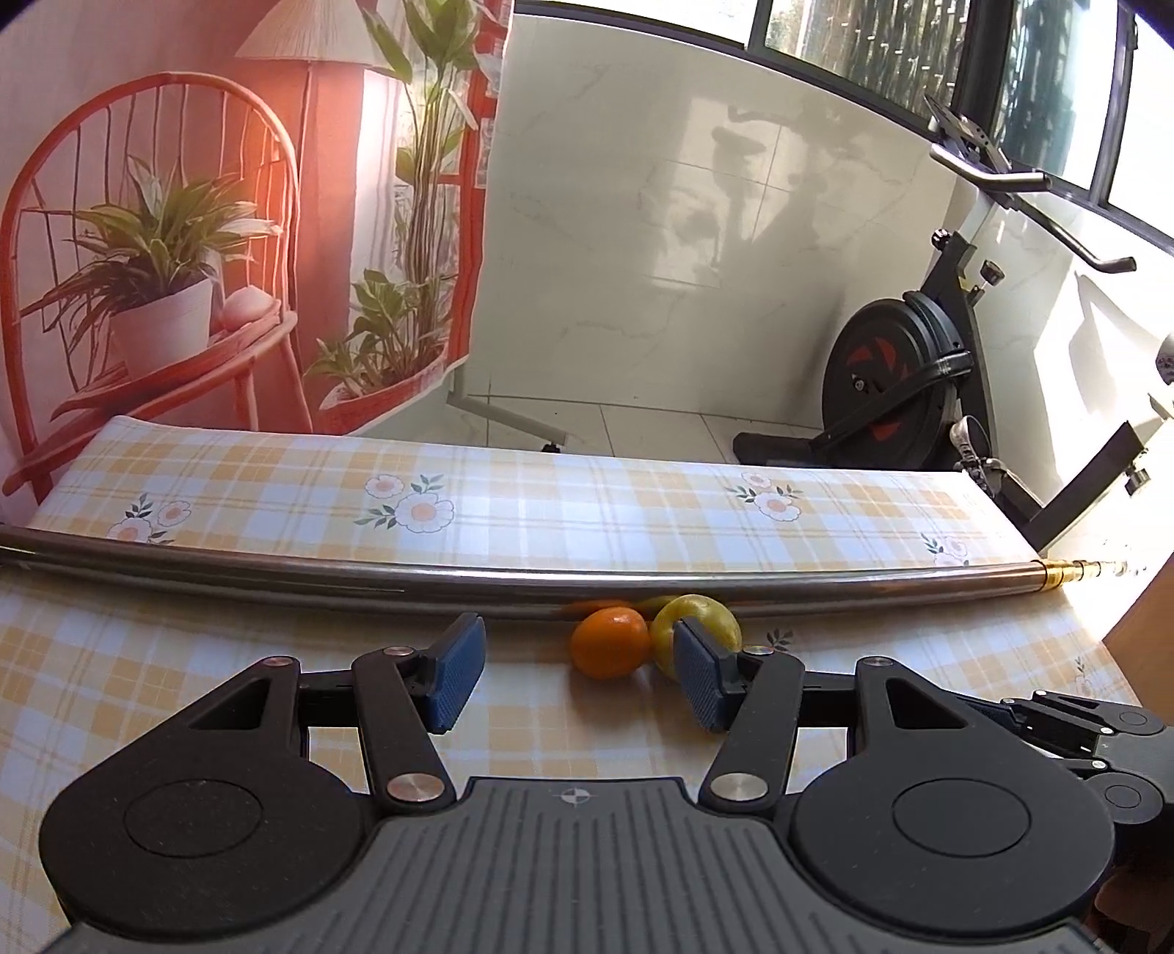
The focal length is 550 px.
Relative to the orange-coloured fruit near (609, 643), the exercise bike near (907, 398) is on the right in the image.
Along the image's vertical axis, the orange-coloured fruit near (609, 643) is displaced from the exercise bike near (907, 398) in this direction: down.
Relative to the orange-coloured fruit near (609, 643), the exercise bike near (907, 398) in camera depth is farther.
